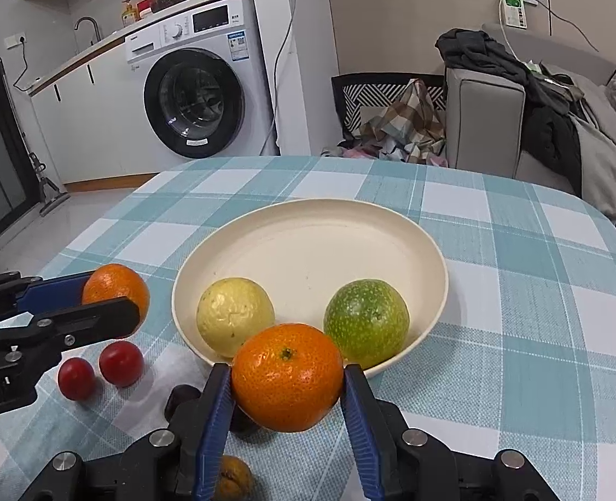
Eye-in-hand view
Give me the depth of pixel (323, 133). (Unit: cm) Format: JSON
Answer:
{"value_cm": 137.1}
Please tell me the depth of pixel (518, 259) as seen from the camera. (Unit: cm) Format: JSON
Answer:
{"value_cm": 25.9}
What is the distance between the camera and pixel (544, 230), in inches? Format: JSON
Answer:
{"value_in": 11.4}
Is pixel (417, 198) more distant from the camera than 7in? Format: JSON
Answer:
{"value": true}
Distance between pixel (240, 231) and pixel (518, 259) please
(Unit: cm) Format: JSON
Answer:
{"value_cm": 25.3}
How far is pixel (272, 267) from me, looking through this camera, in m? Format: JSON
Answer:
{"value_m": 0.274}
